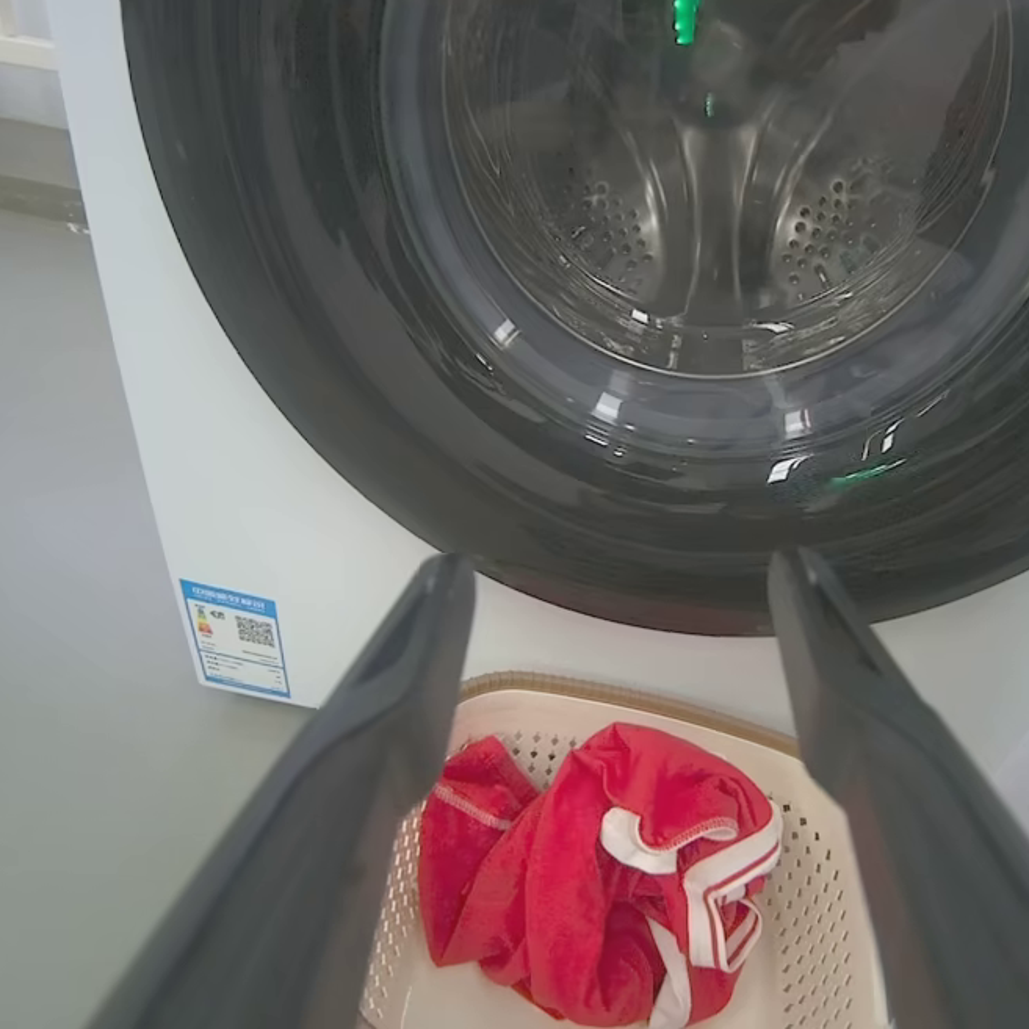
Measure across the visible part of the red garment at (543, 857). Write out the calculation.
Physical size ≈ 20.8 cm
Edge pixels: (422, 826), (758, 913)
Size in pixels = √((758 − 422)² + (913 − 826)²) = 347 px
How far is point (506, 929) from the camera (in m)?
0.41
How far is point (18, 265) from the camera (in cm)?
105.9
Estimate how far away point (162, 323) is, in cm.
39.9
